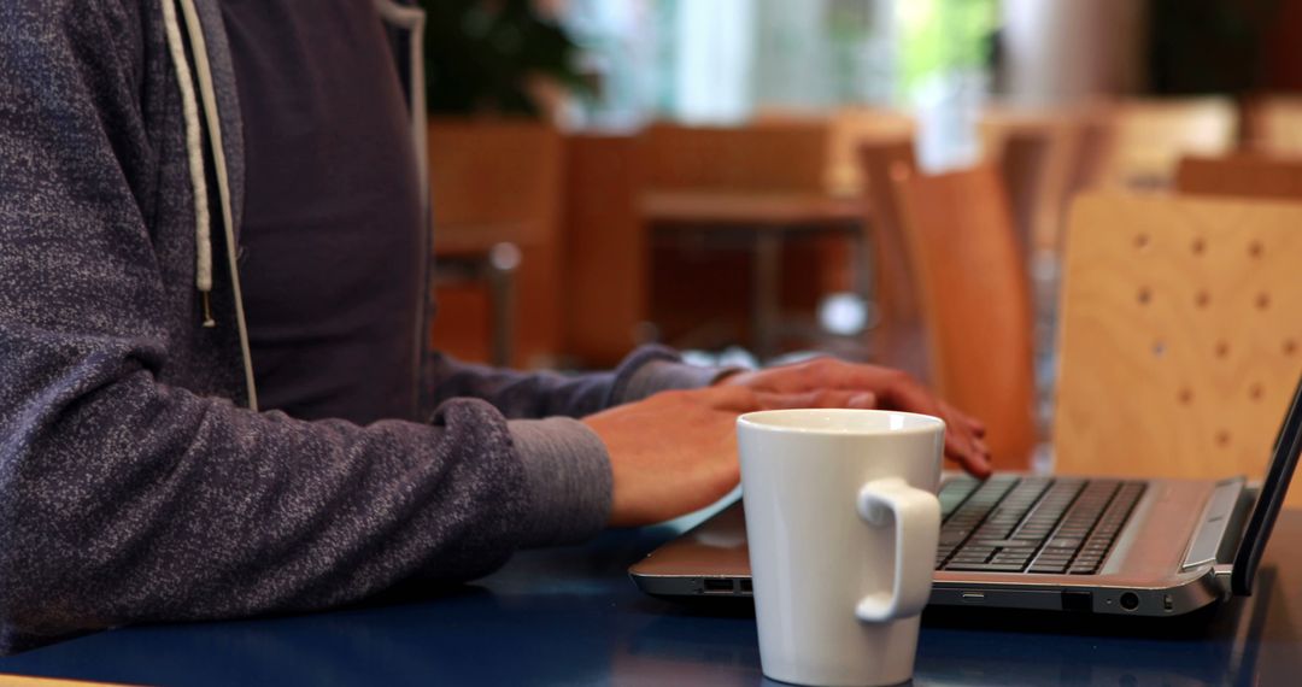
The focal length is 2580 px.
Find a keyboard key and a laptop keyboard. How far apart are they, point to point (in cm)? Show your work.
Keyboard key: pixel (985, 568), depth ≈ 117.5 cm
Laptop keyboard: pixel (1032, 524), depth ≈ 128.8 cm
Difference across the image ≈ 4.0 cm
Depth difference = 128.8 - 117.5 = 11.3 cm
Distance = √(difference across the image² + depth difference²) = √(4.0² + 11.3²) = 12.0 cm
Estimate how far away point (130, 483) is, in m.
1.160
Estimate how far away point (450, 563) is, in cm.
122.0
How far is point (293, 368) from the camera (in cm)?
135.6
